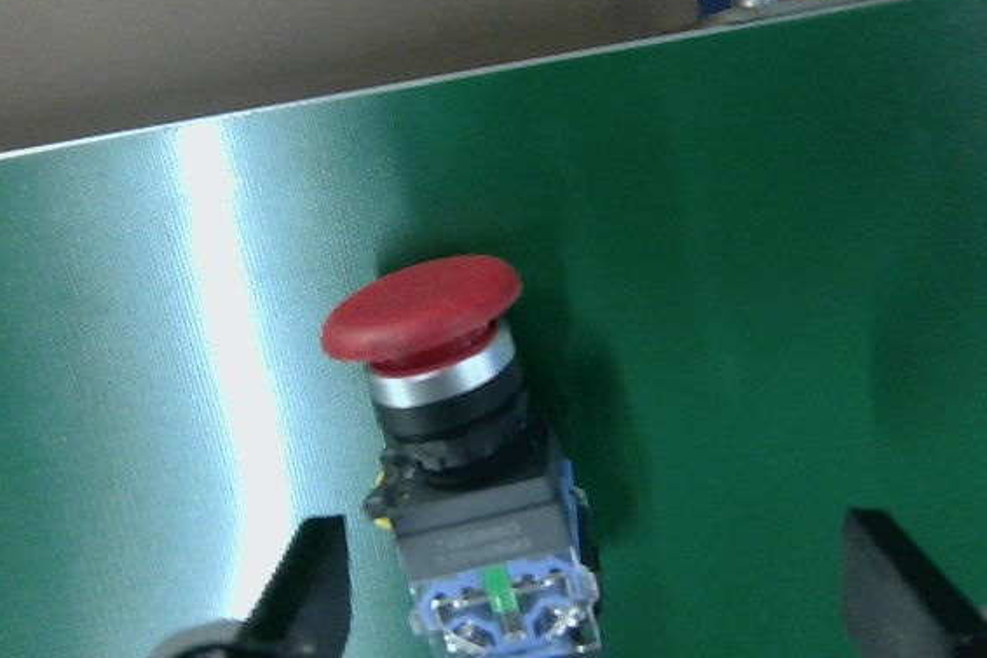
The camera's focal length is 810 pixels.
**Question:** Which way is the red button from the gripper, left or right? Tell me briefly.
**Answer:** Confirmed: left.

